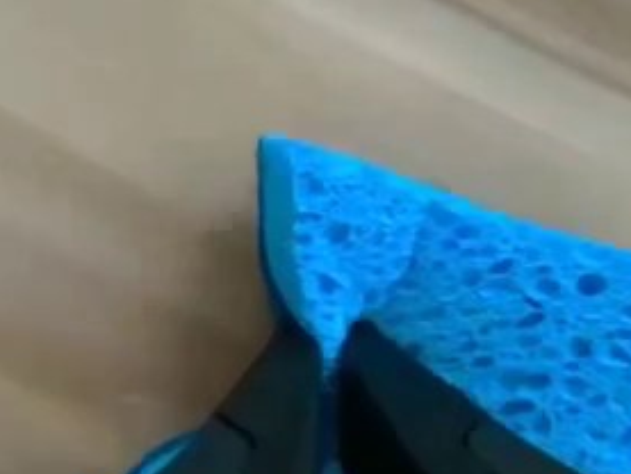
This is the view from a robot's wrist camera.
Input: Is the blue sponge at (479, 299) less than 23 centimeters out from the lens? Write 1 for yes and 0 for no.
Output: 1
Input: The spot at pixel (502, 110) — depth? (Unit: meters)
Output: About 0.127 meters.
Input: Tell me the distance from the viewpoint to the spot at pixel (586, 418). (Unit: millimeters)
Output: About 105 millimeters.
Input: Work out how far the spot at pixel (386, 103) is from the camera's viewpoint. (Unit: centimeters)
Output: It's roughly 12.4 centimeters from the lens.
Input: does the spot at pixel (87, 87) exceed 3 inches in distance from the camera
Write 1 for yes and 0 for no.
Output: 1
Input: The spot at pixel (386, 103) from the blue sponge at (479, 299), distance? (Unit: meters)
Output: 0.038 meters
